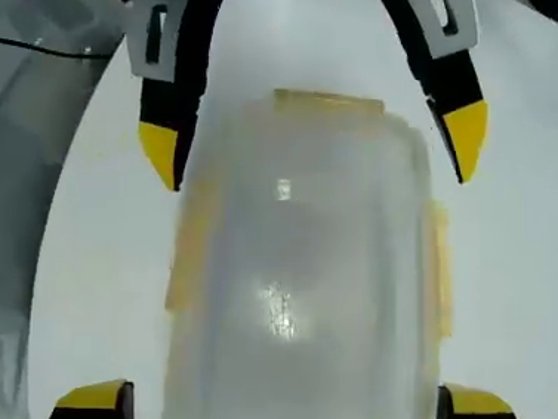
<question>Range to the spot at (329, 382) in centimetres? A rough figure will do.</question>
<answer>16</answer>
<question>For the log: distance between the spot at (329, 382) and the spot at (329, 25) in centimetres? A rough figure will do.</question>
<answer>36</answer>
<question>is the spot at (329, 25) further away than 14 cm from cam</question>
<answer>Yes.</answer>
<question>What is the depth value of the spot at (209, 212) in centimetres? A rough figure will do.</question>
<answer>21</answer>
<question>So how far away from us is the spot at (344, 246) in this picture in centimetres? A rough figure will do.</question>
<answer>20</answer>
<question>What's the range from the camera to the spot at (148, 333) in centimetres? A rough figure will do.</question>
<answer>17</answer>
<question>How far away from the viewer does the spot at (441, 262) sit in centimetres? A rough figure will do.</question>
<answer>19</answer>
<question>How far into the scene is the spot at (96, 46), counting from the camera in centimetres? A rough figure will do.</question>
<answer>32</answer>
